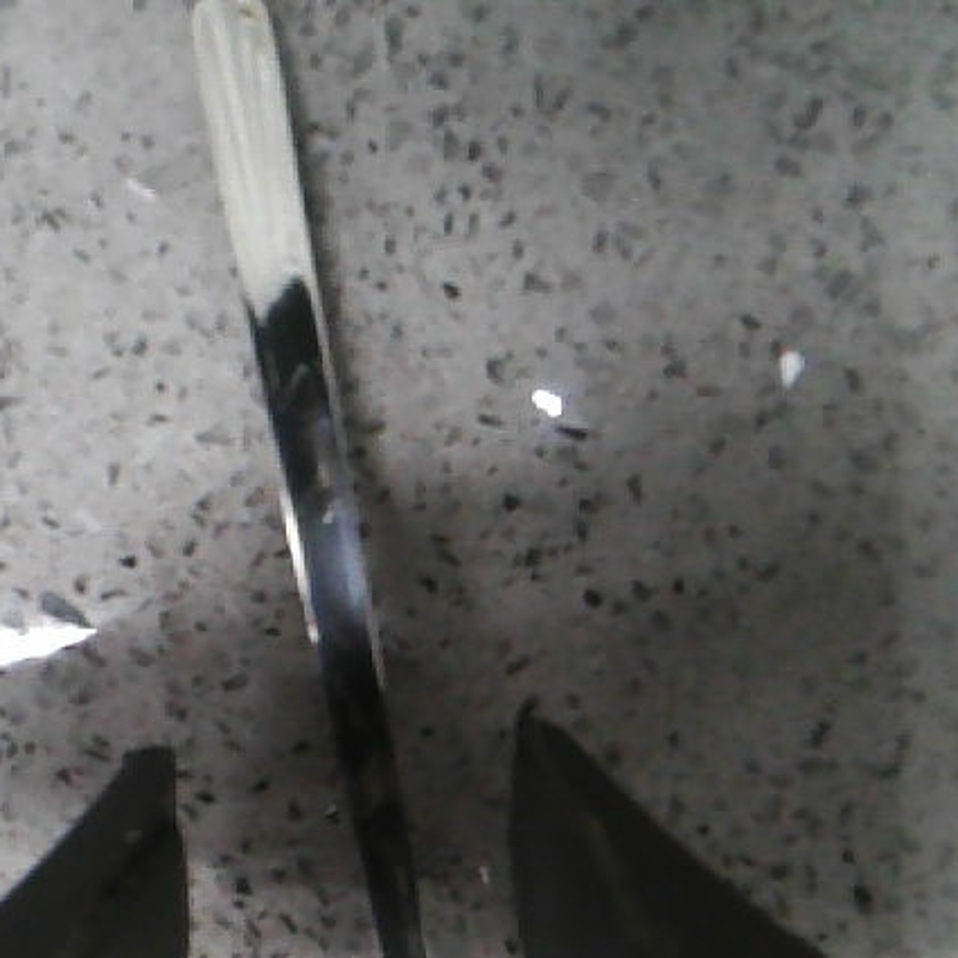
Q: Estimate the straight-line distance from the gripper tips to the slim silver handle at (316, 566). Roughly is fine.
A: Roughly 0.03 metres.
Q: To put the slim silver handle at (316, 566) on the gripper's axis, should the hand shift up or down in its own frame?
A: Up.
